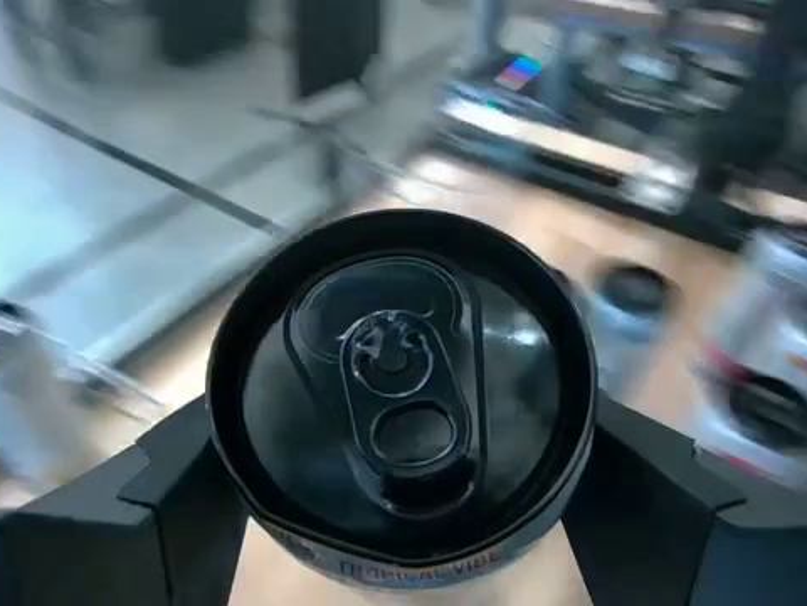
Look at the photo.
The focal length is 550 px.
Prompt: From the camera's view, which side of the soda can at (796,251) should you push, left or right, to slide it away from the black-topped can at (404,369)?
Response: left

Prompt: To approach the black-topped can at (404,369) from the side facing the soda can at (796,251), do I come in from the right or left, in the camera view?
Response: right

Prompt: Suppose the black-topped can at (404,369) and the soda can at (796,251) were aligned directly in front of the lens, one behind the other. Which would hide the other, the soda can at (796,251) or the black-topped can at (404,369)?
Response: the black-topped can

